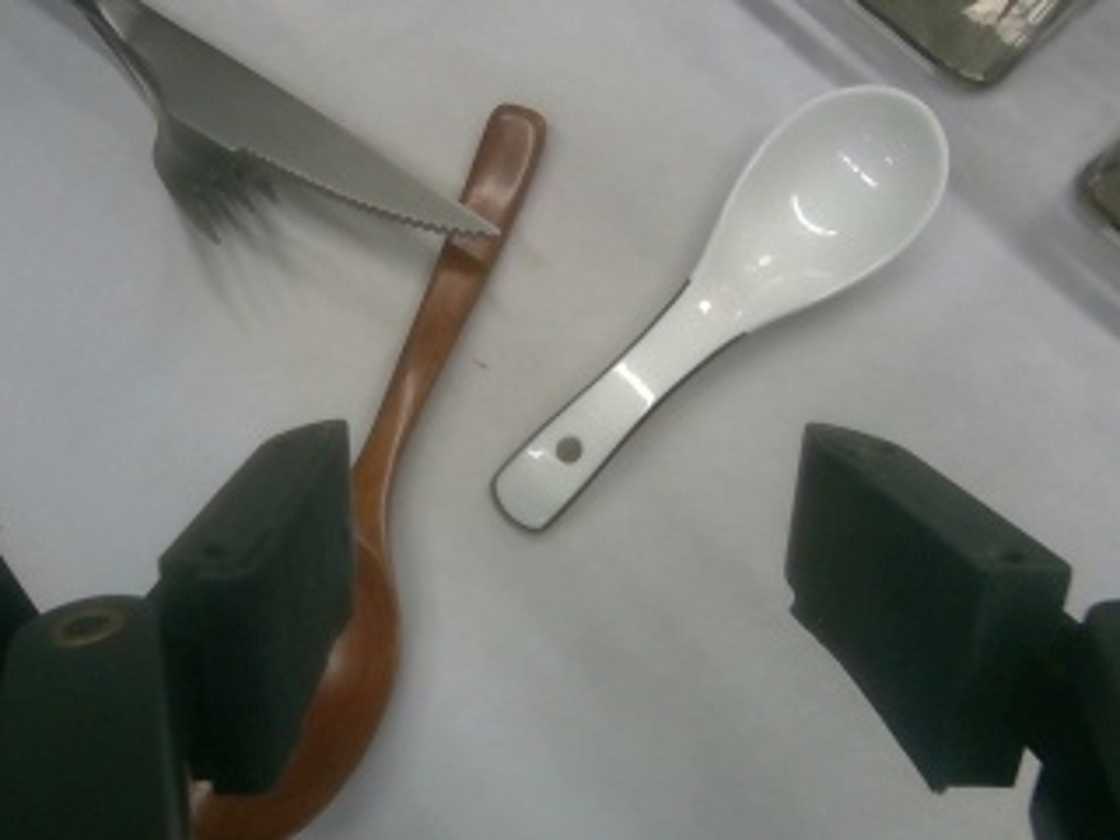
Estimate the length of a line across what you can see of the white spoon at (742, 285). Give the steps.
Real size ≈ 13.7 cm
Endpoints: (511, 517), (921, 107)
Size in the image = sqrt((921 - 511)^2 + (517 - 107)^2) = 580 px
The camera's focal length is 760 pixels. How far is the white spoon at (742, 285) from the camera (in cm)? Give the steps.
Distance = focal length * real size / size in the image = 760 * 13.7 / 580 = 18.0 cm
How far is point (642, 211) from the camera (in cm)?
19.7
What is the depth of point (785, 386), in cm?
18.4
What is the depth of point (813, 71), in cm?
20.7
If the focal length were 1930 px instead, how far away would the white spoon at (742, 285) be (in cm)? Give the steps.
Distance = focal length * real size / size in the image = 1930 * 13.7 / 580 = 45.6 cm
